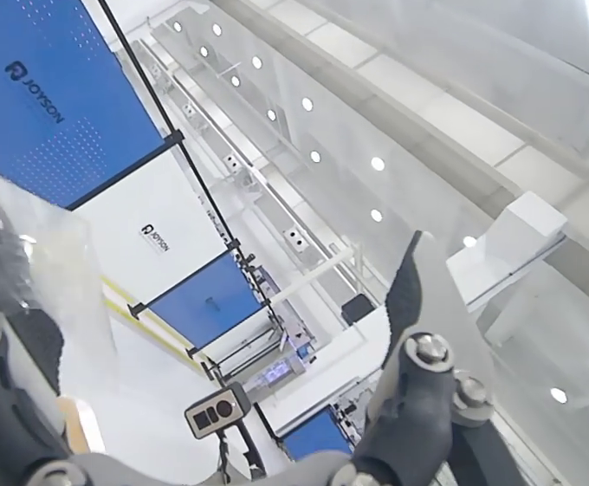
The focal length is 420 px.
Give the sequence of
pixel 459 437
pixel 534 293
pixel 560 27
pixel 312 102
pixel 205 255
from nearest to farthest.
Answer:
pixel 459 437
pixel 205 255
pixel 560 27
pixel 534 293
pixel 312 102

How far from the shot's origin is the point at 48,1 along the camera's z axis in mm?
1506

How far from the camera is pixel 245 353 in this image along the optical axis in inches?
192.23

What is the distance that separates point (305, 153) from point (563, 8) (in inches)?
169.06

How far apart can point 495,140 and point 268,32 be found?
4.344 meters

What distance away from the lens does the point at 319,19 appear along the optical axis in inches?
271.70

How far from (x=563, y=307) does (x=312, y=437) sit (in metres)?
3.469

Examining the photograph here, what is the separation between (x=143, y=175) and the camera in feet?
8.165

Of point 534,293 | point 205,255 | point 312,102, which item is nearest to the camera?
point 205,255

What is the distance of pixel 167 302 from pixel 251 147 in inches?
191.65

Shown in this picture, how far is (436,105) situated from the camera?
5.974 metres

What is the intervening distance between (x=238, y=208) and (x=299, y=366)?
2.768m

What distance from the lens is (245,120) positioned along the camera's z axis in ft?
26.464

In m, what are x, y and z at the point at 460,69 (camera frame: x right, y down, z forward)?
(2.163, -2.286, 5.775)

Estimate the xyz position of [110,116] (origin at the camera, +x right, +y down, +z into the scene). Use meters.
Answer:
(-0.982, -0.687, 2.067)

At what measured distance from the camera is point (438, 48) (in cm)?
582.0

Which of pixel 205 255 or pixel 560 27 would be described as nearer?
pixel 205 255

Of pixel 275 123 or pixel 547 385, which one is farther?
pixel 275 123

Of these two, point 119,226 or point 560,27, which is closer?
point 119,226

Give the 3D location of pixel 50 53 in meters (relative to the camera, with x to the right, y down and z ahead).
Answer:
(-1.098, -0.871, 1.656)

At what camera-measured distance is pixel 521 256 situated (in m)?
5.274

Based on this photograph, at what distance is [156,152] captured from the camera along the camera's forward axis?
2.428 metres

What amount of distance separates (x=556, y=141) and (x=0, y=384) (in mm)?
6300
